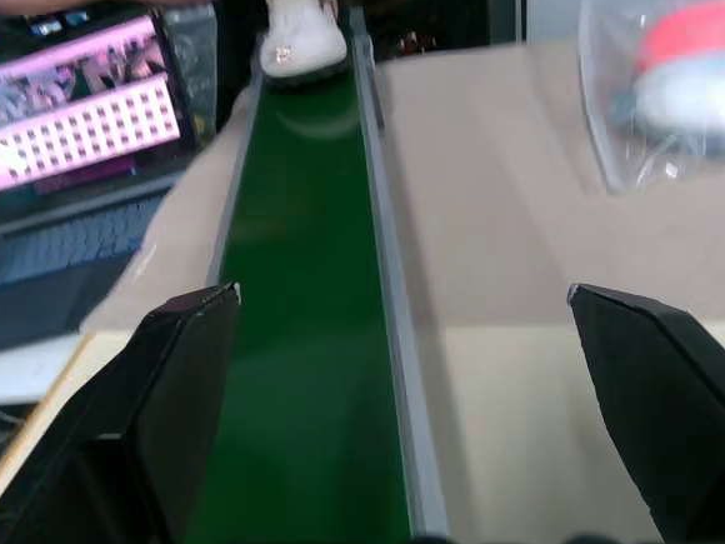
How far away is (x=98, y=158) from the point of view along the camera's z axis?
59.5 cm

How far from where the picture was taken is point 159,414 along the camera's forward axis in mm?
65

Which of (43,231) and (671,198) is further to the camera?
(43,231)

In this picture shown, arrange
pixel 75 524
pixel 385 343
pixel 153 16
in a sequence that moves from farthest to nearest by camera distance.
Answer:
1. pixel 153 16
2. pixel 385 343
3. pixel 75 524

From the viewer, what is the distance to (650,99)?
30.4 cm

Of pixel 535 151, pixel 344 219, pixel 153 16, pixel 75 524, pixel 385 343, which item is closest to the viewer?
pixel 75 524

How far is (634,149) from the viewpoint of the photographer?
12.50 inches

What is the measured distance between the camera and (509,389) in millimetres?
228

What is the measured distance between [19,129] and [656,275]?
27.31 inches

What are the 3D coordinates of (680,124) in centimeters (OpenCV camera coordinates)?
(19.2, -8.9, 29.0)

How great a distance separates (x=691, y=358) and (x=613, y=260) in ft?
0.727

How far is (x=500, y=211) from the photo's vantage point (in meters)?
0.321

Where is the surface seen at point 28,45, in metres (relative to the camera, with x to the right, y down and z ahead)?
(-0.401, -0.272, 0.583)

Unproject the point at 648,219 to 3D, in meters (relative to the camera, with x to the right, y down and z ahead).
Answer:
(0.168, -0.031, 0.285)

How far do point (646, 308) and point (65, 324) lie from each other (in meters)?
0.494

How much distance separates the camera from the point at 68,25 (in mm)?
576

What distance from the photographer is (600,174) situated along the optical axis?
32.3 cm

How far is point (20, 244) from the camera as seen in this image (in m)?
0.570

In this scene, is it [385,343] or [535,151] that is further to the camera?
[535,151]

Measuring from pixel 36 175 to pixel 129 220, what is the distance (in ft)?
0.545

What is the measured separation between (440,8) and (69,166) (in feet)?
2.050

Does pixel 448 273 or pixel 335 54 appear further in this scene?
pixel 335 54

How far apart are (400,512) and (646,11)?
45.0 cm
